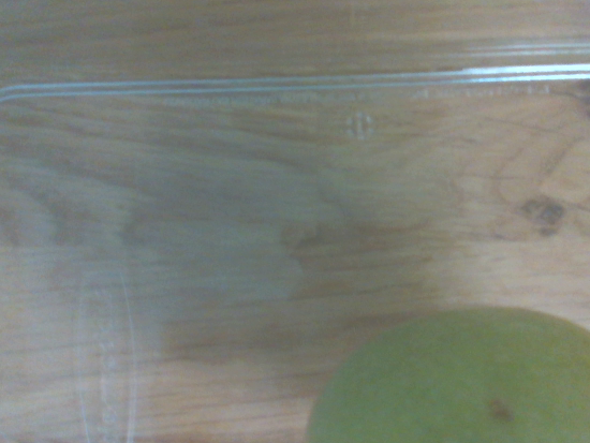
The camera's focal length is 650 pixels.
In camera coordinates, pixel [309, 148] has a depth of 18.6 cm.
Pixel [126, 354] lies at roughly 19.0 cm from the camera.
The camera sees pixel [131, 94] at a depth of 18.3 cm.
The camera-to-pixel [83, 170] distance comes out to 18.7 cm.
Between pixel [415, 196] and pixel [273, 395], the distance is 7.1 cm.
